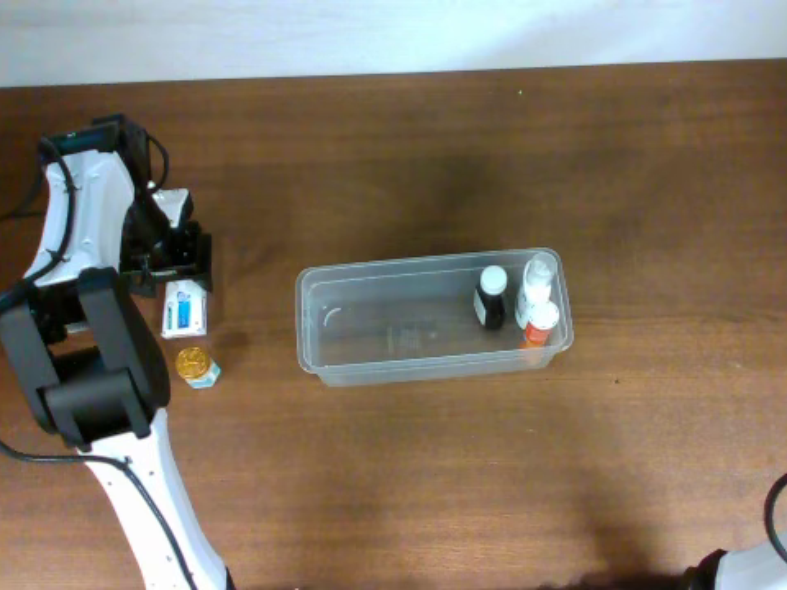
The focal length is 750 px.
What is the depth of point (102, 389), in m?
0.577
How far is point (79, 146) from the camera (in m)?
0.697
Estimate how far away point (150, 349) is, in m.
0.602
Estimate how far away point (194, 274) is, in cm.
86.9
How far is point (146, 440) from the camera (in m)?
0.603
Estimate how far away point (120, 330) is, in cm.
56.4
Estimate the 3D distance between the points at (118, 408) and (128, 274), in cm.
30.4
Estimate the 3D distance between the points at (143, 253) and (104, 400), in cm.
28.6
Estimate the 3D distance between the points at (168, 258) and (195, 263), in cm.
3.2
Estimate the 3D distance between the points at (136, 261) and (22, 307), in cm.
29.9
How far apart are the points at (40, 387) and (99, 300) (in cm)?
8.4
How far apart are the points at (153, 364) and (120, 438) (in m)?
0.064
